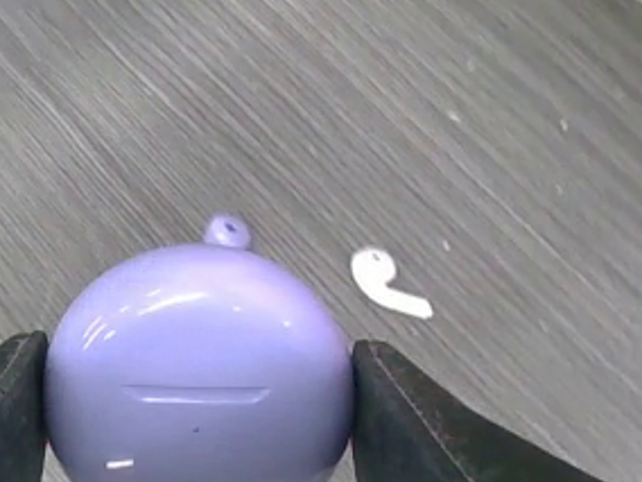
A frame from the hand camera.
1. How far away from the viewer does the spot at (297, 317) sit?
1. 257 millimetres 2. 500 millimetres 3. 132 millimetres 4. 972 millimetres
3. 132 millimetres
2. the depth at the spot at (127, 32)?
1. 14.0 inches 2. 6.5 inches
1. 14.0 inches
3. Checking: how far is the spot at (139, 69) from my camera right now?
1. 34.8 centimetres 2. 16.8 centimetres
1. 34.8 centimetres
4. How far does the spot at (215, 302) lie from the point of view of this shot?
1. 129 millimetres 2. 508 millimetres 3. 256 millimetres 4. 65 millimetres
1. 129 millimetres
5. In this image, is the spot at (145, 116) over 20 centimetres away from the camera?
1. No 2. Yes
2. Yes
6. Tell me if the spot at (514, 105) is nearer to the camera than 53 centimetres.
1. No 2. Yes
2. Yes
